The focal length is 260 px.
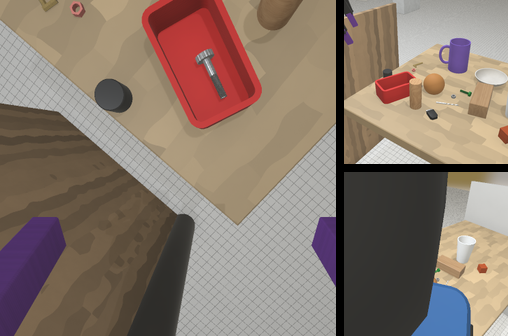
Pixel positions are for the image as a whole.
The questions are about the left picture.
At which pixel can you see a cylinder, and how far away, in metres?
[112, 96], 0.267 metres

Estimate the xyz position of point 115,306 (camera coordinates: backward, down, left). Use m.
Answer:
(-0.419, 0.222, 0.084)

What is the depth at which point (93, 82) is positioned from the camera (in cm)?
29.7

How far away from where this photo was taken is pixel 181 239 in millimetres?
732

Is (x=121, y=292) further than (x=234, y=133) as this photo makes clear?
Yes

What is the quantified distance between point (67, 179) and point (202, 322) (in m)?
0.78

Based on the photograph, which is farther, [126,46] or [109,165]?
[109,165]

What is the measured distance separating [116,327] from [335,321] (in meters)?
0.93

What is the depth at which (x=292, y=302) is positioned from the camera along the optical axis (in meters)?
0.93

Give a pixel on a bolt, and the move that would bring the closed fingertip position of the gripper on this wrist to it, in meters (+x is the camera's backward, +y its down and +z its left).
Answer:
[210, 70], offset (-0.163, -0.123, -0.036)

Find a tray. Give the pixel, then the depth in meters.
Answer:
(181, 47), 0.273 meters

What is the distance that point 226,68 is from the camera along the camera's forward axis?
0.27 meters

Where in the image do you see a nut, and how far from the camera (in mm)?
(74, 7), 287 mm

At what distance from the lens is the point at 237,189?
286 mm

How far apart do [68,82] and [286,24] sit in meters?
0.87

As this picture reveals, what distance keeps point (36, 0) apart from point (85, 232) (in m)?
0.39

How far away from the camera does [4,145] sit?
57.7 centimetres

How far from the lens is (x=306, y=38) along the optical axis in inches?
10.00

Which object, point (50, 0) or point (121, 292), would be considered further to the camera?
point (121, 292)

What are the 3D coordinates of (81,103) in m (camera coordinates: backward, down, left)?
(-0.963, -0.236, 0.313)

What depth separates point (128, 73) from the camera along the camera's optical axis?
28.9 centimetres
